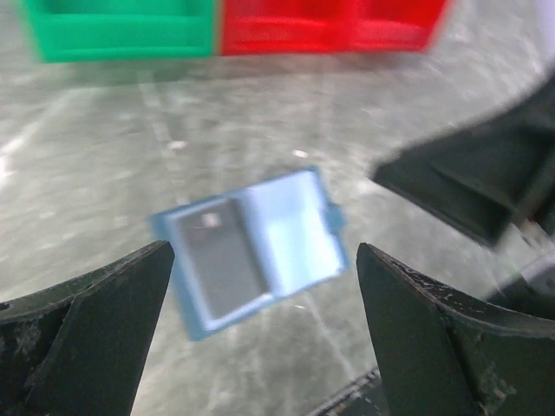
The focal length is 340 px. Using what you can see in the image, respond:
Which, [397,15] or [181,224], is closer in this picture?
[181,224]

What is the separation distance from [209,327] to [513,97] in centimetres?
50.5

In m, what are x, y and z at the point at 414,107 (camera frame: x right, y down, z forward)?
(0.159, -0.119, 0.390)

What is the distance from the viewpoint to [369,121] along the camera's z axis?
0.360m

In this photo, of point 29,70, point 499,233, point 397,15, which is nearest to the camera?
point 499,233

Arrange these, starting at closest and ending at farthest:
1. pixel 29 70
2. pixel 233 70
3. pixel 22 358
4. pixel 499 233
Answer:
pixel 22 358 < pixel 499 233 < pixel 29 70 < pixel 233 70

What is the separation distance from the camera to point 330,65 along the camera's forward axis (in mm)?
347

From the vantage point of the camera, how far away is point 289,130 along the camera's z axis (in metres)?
0.319

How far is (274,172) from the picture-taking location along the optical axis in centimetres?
30.8

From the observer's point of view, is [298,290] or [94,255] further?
[298,290]

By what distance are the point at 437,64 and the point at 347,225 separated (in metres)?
0.246

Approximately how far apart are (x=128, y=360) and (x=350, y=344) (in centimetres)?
26.3

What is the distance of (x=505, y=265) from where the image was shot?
428 millimetres

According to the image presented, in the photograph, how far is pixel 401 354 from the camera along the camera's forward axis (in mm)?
100

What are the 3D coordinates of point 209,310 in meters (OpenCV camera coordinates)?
(-0.053, 0.080, 0.269)

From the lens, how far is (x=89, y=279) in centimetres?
9.5

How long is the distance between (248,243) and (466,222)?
0.162 m

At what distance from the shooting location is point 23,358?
61 millimetres

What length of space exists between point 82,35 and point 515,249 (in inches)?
20.46

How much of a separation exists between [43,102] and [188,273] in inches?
6.37

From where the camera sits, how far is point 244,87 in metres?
0.305

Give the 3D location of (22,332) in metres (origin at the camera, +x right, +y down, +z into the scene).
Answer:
(-0.046, 0.022, 0.060)

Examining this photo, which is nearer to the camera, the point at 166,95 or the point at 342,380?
the point at 166,95
